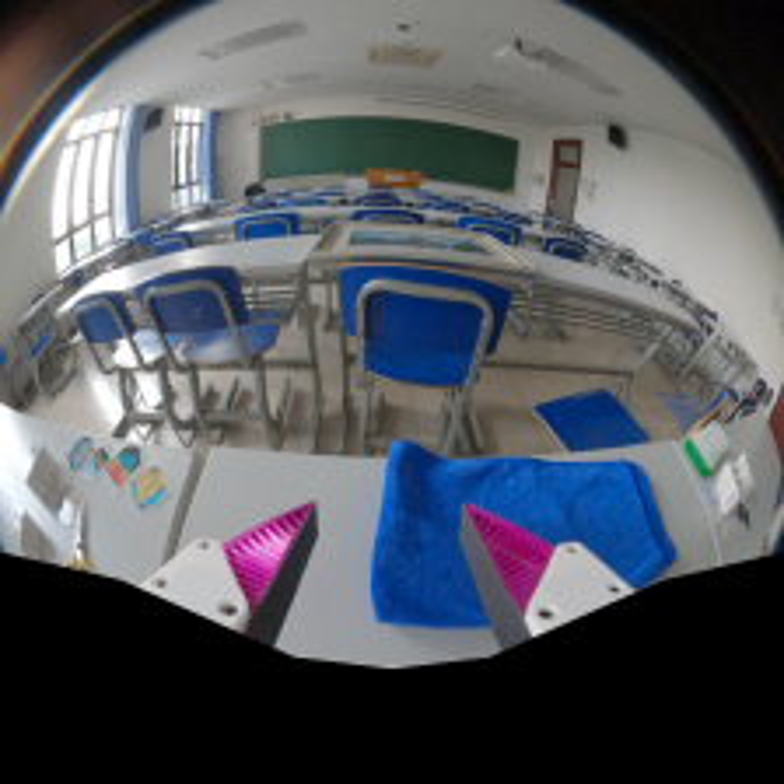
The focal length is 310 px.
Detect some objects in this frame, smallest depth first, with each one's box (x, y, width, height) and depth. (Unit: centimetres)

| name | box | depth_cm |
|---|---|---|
| long white desk | [178, 416, 602, 252] | 16.2 |
| blue towel | [371, 441, 305, 185] | 17.4 |
| blue chair | [136, 266, 154, 182] | 69.0 |
| blue chair | [340, 266, 171, 189] | 70.4 |
| blue chair | [532, 388, 116, 64] | 81.2 |
| blue chair | [150, 231, 42, 25] | 126.5 |
| blue chair | [350, 206, 74, 18] | 139.8 |
| blue chair | [234, 214, 67, 28] | 142.2 |
| blue chair | [458, 217, 64, 28] | 149.2 |
| blue chair | [542, 238, 46, 24] | 154.7 |
| brown door | [546, 140, 35, 80] | 410.9 |
| green chalkboard | [259, 116, 259, 76] | 459.5 |

